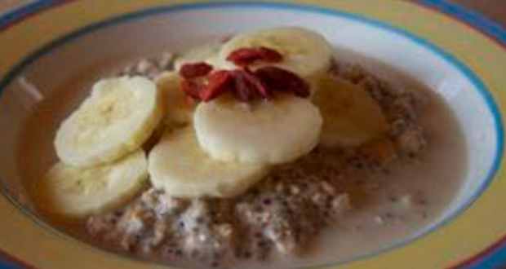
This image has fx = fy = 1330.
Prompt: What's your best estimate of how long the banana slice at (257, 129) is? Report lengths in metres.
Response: 0.032 metres

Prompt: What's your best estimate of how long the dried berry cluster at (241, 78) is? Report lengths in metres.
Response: 0.033 metres

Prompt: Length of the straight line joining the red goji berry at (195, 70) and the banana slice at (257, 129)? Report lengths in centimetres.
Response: 3.6 centimetres

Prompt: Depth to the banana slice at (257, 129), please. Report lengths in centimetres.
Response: 34.2 centimetres

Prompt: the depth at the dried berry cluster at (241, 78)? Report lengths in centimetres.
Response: 35.1 centimetres

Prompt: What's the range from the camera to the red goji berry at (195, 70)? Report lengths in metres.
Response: 0.369 metres

